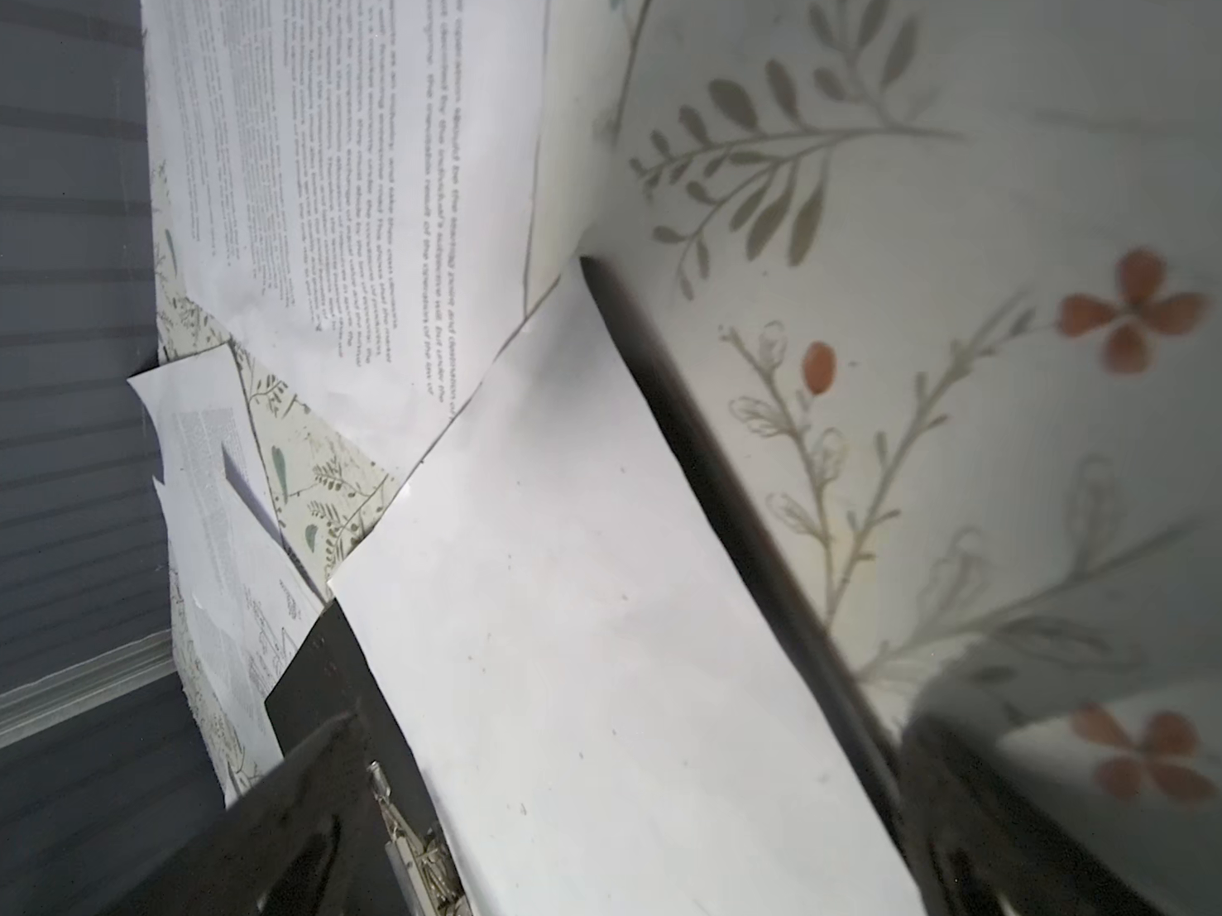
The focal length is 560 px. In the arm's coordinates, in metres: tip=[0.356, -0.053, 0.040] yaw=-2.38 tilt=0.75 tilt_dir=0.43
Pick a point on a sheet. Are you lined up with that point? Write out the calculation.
Sheet: at (639, 773)
Where the gripper would land if it went straight down: (728, 657)
Error right in the picture: about -0.024 m
Error up in the picture: about -0.043 m
Picture right, in the arm's axes = (cos(yaw), sin(yaw)) = (cos(-2.38), sin(-2.38)) = (-0.724, -0.690)
Picture up, in the arm's axes = (-sin(yaw), cos(yaw)) = (0.690, -0.724)
Move = error right * picture right + error up * picture up = -0.024 * (-0.724, -0.690) + (-0.043) * (0.690, -0.724) = (-0.012, 0.048) m
Target = tip + move = (0.356, -0.053) + (-0.012, 0.048) = (0.344, -0.005) m
Length of the move = sqrt((-0.012)^2 + 0.048^2) = 0.049 m
Lined up (within 0.02 m)? 0.049 >= 0.02, so no
